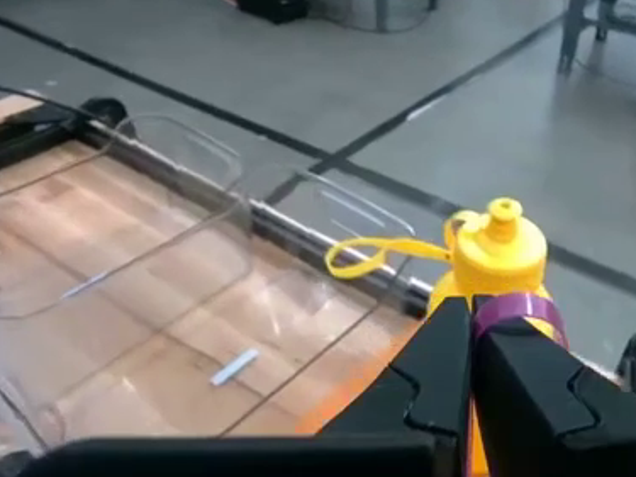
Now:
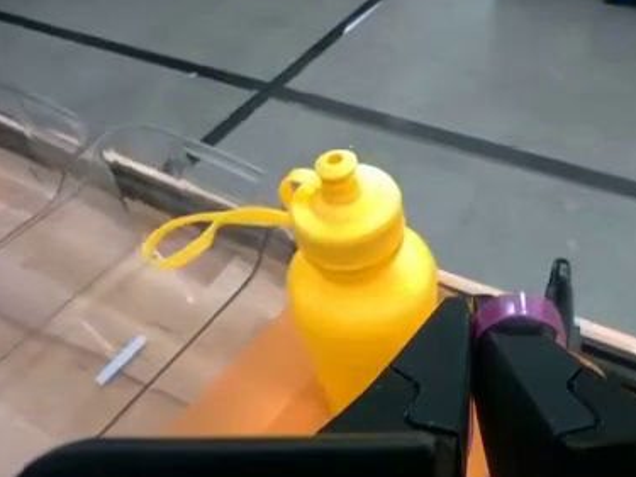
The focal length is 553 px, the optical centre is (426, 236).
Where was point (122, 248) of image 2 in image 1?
[241, 272]
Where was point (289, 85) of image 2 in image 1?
[350, 159]
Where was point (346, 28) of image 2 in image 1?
[410, 115]
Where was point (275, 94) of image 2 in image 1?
[337, 165]
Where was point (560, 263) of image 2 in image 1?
out of view
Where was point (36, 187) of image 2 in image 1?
[167, 210]
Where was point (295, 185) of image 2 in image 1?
[461, 223]
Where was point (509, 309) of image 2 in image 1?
on the gripper
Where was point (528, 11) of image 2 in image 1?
[582, 121]
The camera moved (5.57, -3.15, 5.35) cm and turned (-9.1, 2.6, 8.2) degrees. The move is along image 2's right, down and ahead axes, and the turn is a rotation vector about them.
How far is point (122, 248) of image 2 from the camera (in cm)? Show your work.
Same point in image 1: (241, 272)
Lens distortion: small
Corrected for the turn = (241, 272) rotated by (9.1, -2.6, -8.2) degrees = (214, 212)
Parallax in x = 214 - 122 = 92 px
Pixels from centre = 214 - 426 = -212 px
Depth = (focal length · move right - pixels from centre · move ahead) / parallax = (553 · 5.57 - (-212) · 5.35) / 92 = (3080.21 - (-1134.2)) / 92 = 4214.41 / 92 = 45.8 cm
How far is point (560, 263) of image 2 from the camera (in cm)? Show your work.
Same point in image 1: out of view, so can't triangulate
Depth ≈ 38.1 cm
